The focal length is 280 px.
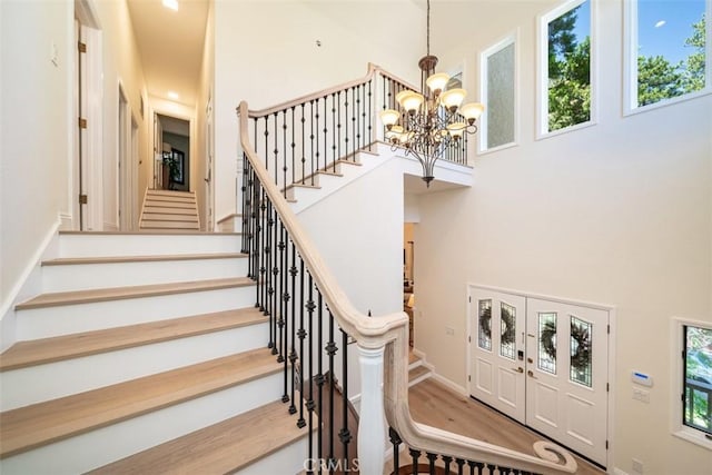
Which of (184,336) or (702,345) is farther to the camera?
(702,345)

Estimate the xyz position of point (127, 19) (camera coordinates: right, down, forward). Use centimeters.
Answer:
(-318, -303, 388)

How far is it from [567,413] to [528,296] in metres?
1.56

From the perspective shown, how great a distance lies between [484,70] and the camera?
4957mm

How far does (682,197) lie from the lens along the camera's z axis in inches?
113

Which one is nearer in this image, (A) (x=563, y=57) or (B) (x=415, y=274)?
(A) (x=563, y=57)

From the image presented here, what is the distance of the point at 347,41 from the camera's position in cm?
478

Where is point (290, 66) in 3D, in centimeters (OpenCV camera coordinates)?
(-94, -247, 403)

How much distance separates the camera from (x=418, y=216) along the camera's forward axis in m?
6.02

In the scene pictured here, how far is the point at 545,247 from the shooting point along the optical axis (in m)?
3.99

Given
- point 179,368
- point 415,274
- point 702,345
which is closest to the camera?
point 179,368

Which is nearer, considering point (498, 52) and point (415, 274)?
point (498, 52)

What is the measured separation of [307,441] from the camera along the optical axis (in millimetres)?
1251

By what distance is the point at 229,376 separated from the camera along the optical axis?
134 centimetres

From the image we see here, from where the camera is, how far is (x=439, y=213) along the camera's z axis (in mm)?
5570

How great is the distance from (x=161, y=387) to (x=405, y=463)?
11.8 ft

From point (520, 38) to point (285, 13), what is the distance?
3.59 meters

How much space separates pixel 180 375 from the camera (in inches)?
52.6

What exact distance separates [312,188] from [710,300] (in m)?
4.03

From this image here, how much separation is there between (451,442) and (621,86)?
445cm

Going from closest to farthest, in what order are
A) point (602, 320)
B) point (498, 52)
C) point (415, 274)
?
1. point (602, 320)
2. point (498, 52)
3. point (415, 274)

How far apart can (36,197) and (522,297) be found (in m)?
5.18

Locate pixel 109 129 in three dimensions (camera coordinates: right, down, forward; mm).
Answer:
(-2689, -1178, 3047)
